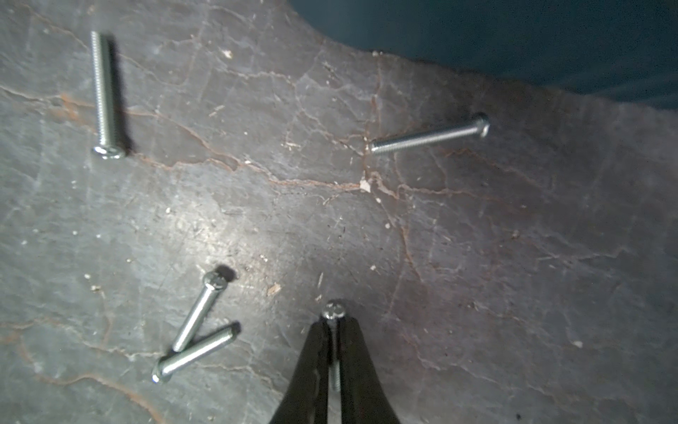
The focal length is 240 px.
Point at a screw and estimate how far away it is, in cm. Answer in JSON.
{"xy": [479, 125], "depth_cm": 8.9}
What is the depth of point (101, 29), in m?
0.093
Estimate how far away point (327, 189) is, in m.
0.098
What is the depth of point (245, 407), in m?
0.104
